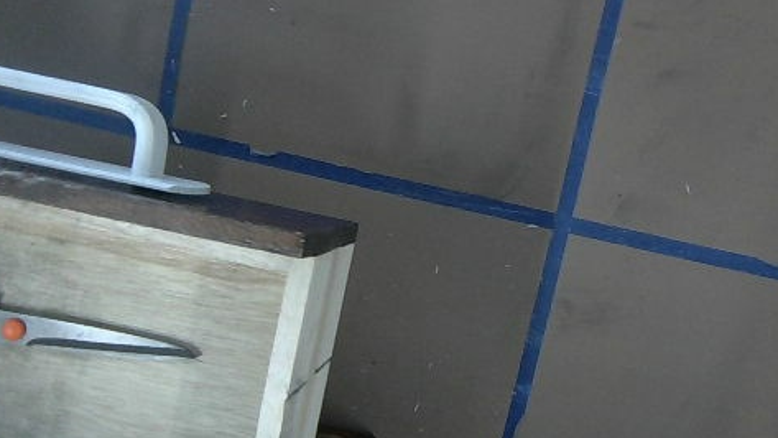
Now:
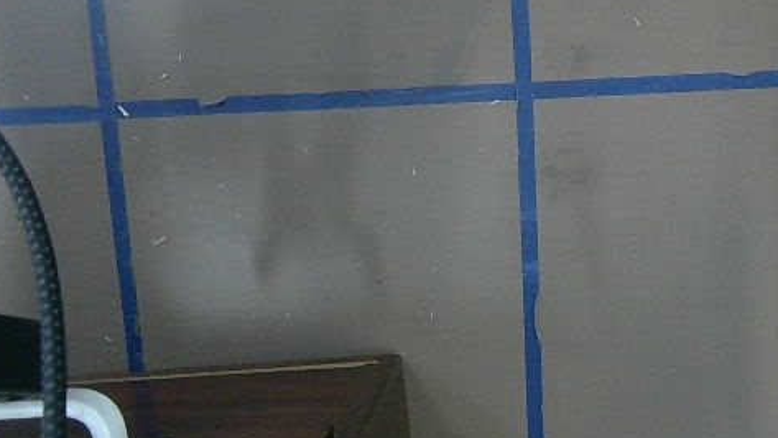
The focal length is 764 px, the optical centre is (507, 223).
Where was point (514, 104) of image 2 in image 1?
[549, 233]
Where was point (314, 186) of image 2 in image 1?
hidden
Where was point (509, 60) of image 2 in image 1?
[556, 190]
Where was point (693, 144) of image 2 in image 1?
[709, 316]
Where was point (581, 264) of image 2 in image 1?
[572, 399]
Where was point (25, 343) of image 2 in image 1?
moved
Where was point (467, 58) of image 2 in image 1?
[517, 178]
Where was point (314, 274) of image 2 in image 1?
hidden
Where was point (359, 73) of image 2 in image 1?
[410, 163]
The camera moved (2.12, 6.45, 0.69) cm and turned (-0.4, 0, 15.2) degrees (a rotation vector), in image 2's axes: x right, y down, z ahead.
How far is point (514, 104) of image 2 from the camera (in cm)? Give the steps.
Same point in image 1: (549, 233)
Lens distortion: small
Corrected for the turn = (549, 233) rotated by (0.4, 0, -15.2) degrees = (549, 216)
Parallax in y = 216 - 104 = 112 px
Pixels from centre = 216 - 223 = -7 px
Depth = (focal length · move down - pixels from centre · move ahead) / parallax = (764 · 6.45 - (-7) · 0.69) / 112 = (4927.8 - (-4.83)) / 112 = 4932.63 / 112 = 44.0 cm
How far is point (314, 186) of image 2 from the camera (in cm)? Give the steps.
Same point in image 1: hidden, so can't triangulate
Estimated depth ≈ 45.2 cm
